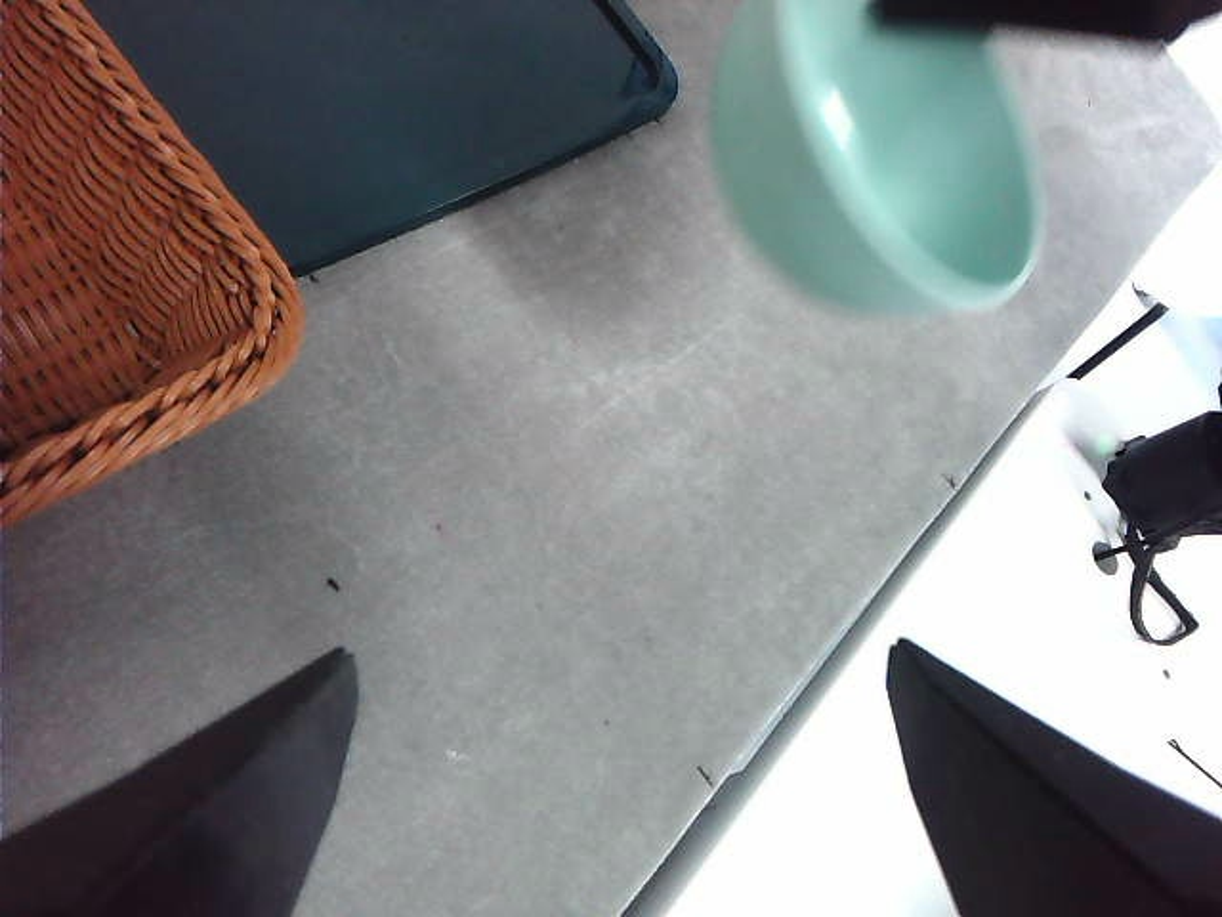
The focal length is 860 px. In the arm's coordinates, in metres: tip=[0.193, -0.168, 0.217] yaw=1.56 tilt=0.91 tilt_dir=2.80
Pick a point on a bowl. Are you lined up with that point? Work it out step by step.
Bowl: at (879, 155)
Where the gripper would land if it went straight down: (395, 812)
Gap right in the image ≈ 0.131 m
Gap up in the image ≈ 0.221 m
Image right, in the arm's axes = (cos(yaw), sin(yaw)) = (cos(1.56), sin(1.56)) = (0.011, 1.000)
Image up, in the arm's axes = (-sin(yaw), cos(yaw)) = (-1.000, 0.011)
Move = gap right × image right + gap up × image up = 0.131 × (0.011, 1.000) + 0.221 × (-1.000, 0.011) = (-0.220, 0.133) m
Goal = tip + move = (0.193, -0.168) + (-0.220, 0.133) = (-0.027, -0.035) m
Distance to move = √((-0.220)² + 0.133²) = 0.257 m
Lined up (within 0.02 m)? 0.257 ≥ 0.02, so no
